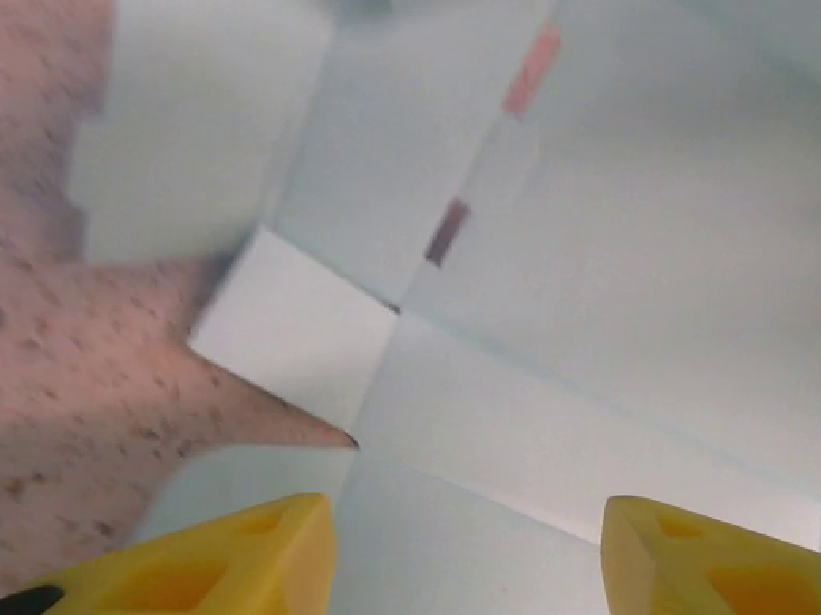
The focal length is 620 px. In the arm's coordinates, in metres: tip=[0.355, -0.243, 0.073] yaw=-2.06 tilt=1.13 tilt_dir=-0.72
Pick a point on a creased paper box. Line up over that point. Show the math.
Creased paper box: at (665, 271)
Spot straight below the gripper: (350, 591)
Offset right in the picture ≈ 0.058 m
Offset up in the picture ≈ 0.072 m
Picture right, in the arm's axes = (cos(yaw), sin(yaw)) = (cos(-2.06), sin(-2.06)) = (-0.470, -0.883)
Picture up, in the arm's axes = (-sin(yaw), cos(yaw)) = (0.883, -0.470)
Move = offset right × picture right + offset up × picture up = 0.058 × (-0.470, -0.883) + 0.072 × (0.883, -0.470) = (0.036, -0.085) m
Goal = tip + move = (0.355, -0.243) + (0.036, -0.085) = (0.391, -0.328) m
Distance to move = √(0.036² + (-0.085)²) = 0.092 m
Lined up already (within 0.02 m)? 0.092 ≥ 0.02, so no
